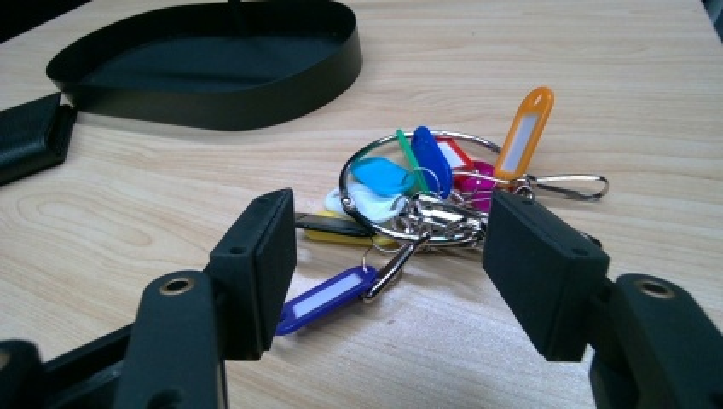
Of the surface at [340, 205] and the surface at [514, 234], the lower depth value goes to the surface at [514, 234].
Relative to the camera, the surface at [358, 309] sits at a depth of 14.9 cm.
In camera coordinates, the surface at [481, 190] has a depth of 17.1 cm.
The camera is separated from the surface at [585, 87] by 22.8 cm.
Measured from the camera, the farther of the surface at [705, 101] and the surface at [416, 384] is the surface at [705, 101].
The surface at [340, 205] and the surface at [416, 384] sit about 8.7 cm from each other.
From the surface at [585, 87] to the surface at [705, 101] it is 5.8 cm.
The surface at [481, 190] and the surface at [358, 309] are 7.8 cm apart.
